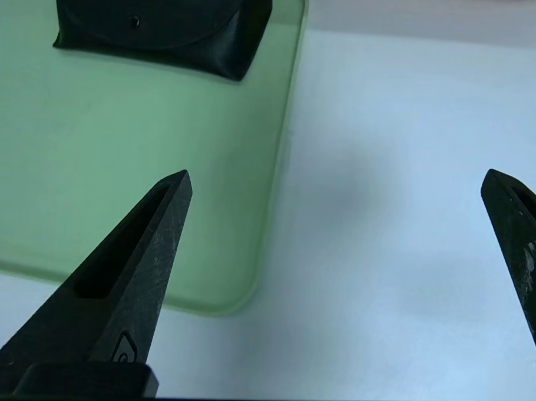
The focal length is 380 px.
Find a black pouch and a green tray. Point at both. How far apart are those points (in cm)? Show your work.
Black pouch: pixel (190, 26), depth ≈ 27.5 cm
Green tray: pixel (59, 127), depth ≈ 30.9 cm
Difference in the image plane ≈ 13.5 cm
Depth difference = 30.9 − 27.5 = 3.4 cm
Distance = √(difference in the image plane² + depth difference²) = √(13.5² + 3.4²) = 13.9 cm
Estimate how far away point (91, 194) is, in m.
0.296
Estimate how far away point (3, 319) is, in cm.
29.0
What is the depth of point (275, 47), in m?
0.298
